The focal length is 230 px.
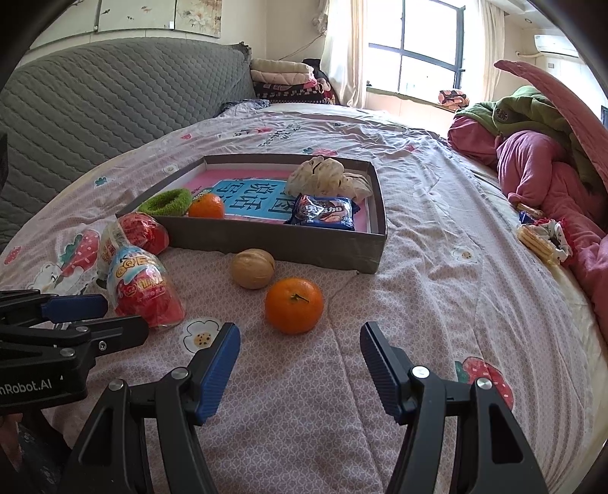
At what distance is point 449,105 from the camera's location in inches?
73.95

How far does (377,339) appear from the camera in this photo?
0.10 metres

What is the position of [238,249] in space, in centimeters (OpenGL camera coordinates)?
(-5.7, 1.5, -20.6)

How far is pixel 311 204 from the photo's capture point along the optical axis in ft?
0.70

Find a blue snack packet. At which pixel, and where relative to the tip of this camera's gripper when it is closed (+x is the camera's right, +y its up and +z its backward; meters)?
[325, 213], offset (0.020, 0.084, -0.077)

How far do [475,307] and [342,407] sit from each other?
149 millimetres

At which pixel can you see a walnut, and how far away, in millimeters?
(254, 268), 168 millimeters

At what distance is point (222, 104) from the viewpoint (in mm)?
1152

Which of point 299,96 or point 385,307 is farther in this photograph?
point 299,96

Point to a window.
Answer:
(414, 49)

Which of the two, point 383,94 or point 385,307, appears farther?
point 383,94

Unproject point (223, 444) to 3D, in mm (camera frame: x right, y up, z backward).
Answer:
(-43, -97, -94)

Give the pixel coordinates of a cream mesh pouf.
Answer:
[323,175]

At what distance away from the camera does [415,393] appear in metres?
0.07

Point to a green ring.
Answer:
(167,201)

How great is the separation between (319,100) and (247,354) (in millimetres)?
2058

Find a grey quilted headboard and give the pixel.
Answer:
(114, 99)

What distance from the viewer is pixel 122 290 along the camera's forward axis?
12.7 centimetres

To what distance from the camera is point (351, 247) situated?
183mm

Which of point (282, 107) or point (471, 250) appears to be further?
point (282, 107)

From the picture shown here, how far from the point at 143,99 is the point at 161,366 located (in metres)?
1.07

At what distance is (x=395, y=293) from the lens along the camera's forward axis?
0.18 metres
